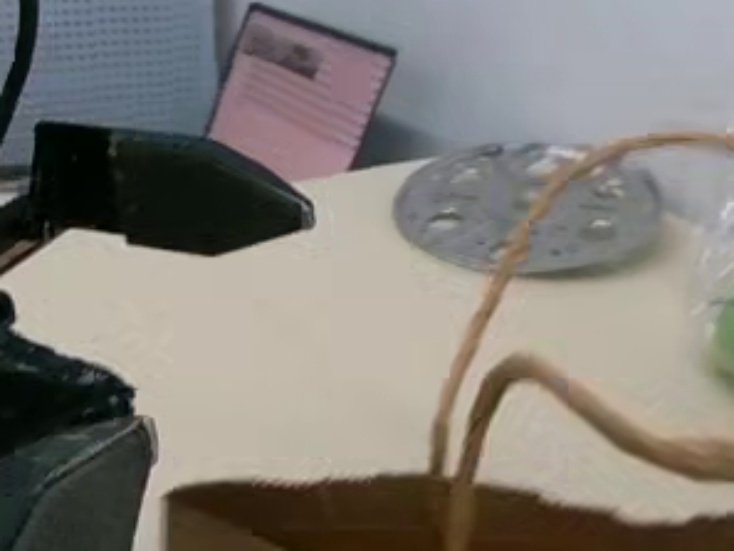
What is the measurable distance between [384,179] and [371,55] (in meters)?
0.204

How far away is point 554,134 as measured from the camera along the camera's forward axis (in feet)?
2.862

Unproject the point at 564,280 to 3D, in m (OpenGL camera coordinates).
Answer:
(0.139, -0.004, -0.682)

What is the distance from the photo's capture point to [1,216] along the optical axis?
233mm

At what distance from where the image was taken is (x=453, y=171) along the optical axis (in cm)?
82.4

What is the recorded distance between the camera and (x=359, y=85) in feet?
3.328

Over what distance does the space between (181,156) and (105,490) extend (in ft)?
0.473

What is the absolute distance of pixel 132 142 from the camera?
228 mm

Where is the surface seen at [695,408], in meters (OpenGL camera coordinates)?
(0.182, -0.074, -0.529)

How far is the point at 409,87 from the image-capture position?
100.6cm

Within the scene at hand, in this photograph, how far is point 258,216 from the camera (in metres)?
0.225

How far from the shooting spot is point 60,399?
16.1 centimetres

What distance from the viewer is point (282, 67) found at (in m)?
1.100

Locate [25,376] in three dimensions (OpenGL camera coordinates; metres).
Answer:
(-0.056, -0.017, -0.161)
